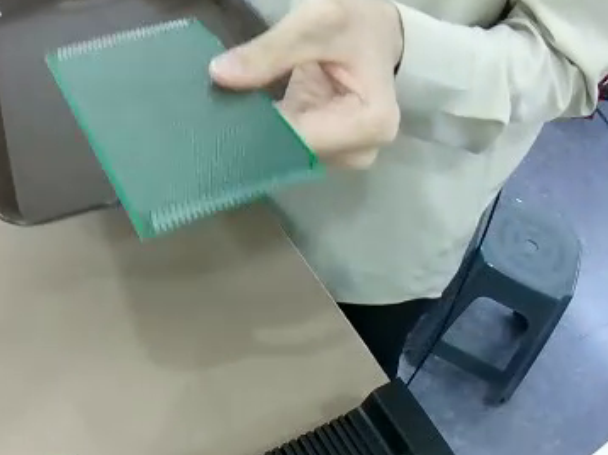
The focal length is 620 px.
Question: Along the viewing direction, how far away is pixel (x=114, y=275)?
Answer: About 0.572 m from the camera.

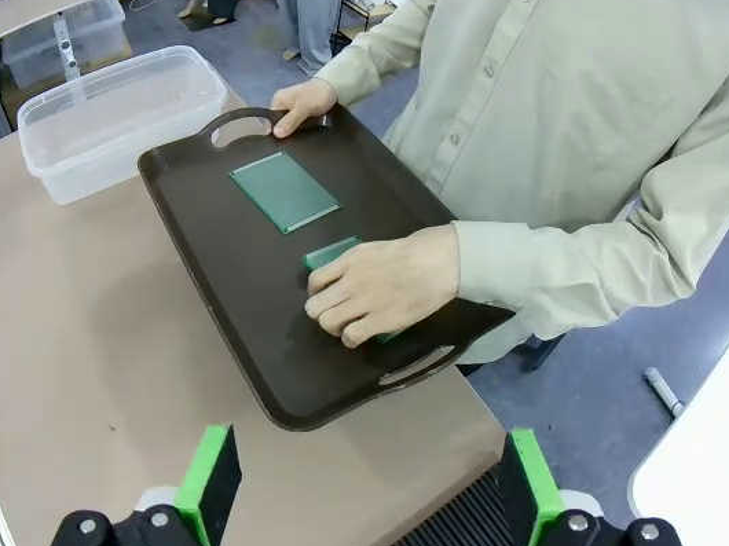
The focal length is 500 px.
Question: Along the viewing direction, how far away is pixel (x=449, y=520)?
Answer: About 0.495 m from the camera.

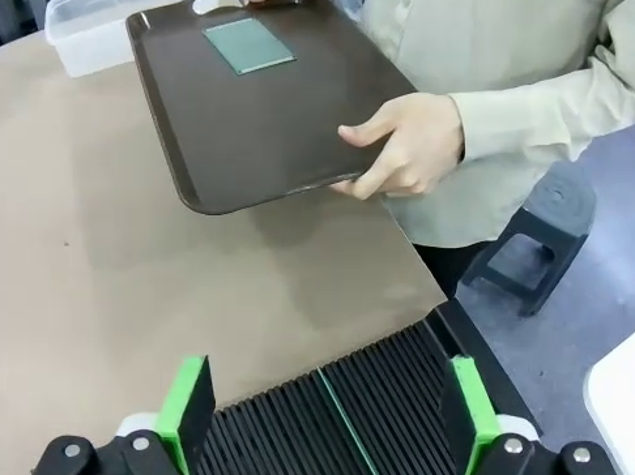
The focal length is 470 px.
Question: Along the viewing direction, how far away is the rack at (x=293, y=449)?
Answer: About 0.417 m from the camera.

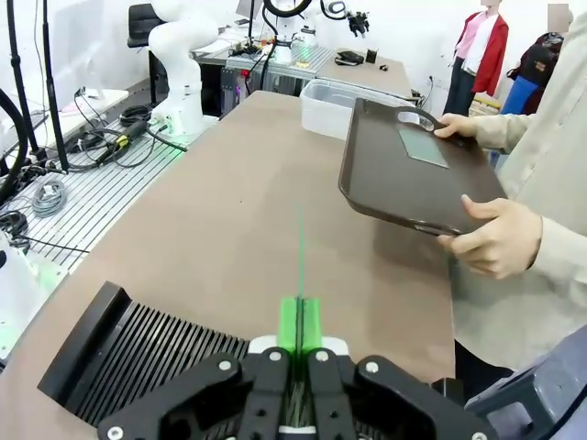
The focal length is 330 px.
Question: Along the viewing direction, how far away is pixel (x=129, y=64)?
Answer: About 3.009 m from the camera.

